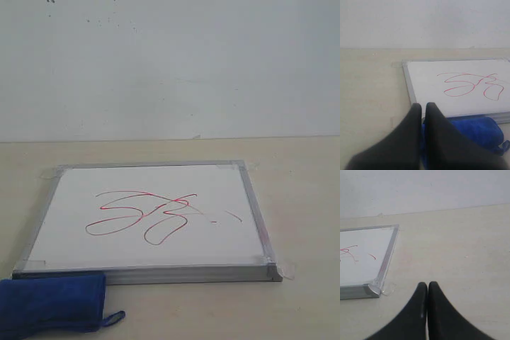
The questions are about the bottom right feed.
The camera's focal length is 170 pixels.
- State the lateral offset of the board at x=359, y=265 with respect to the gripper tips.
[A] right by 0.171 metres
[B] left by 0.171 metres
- B
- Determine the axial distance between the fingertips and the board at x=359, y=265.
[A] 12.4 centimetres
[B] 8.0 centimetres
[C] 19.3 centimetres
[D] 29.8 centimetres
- D
